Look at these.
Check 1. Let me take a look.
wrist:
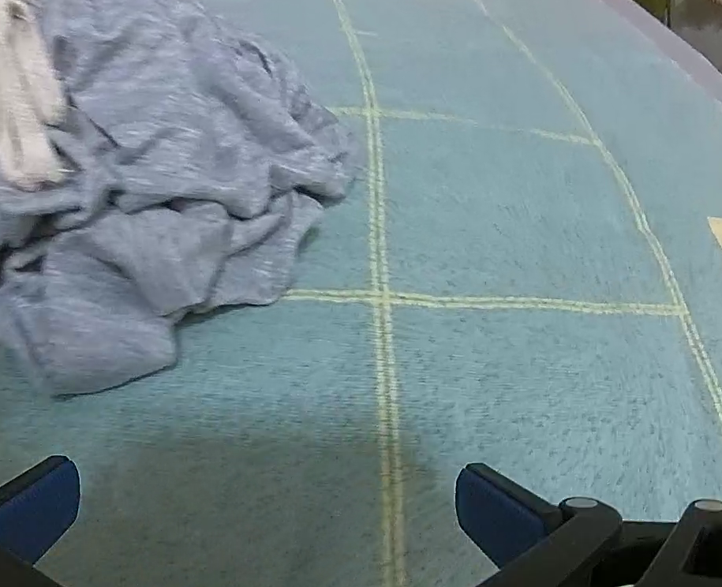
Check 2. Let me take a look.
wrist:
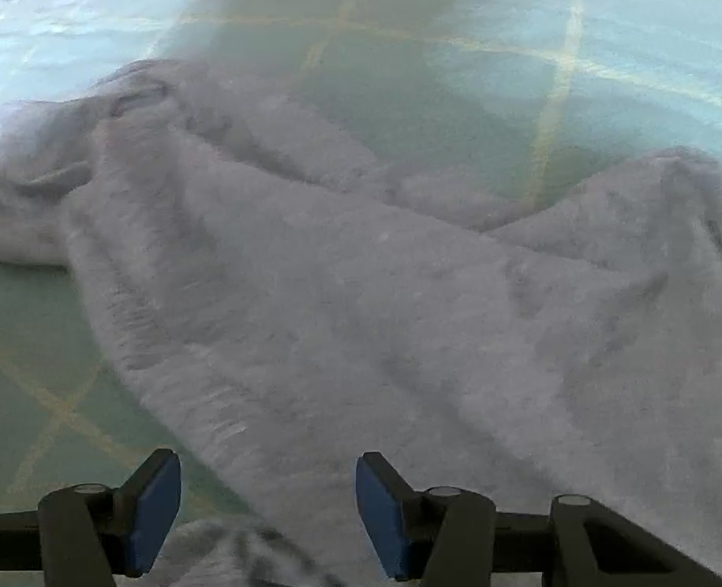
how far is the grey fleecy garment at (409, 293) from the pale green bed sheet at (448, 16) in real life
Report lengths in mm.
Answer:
219
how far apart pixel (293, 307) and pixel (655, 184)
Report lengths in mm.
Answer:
161
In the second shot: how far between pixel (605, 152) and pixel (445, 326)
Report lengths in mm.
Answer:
133
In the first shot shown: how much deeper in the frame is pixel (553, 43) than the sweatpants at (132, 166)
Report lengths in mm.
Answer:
321
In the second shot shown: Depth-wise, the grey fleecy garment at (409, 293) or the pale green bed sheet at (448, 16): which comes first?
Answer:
grey fleecy garment
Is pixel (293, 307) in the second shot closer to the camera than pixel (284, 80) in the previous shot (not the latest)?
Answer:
Yes.
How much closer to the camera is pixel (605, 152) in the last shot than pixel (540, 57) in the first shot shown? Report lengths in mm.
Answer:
212
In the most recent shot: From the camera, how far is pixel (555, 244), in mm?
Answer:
237
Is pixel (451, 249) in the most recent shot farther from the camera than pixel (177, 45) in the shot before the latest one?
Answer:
Yes.
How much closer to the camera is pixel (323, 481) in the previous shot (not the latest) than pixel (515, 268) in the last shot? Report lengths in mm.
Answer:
33
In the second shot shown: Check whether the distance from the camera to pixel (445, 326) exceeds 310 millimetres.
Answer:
No.
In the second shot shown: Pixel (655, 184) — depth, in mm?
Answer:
226
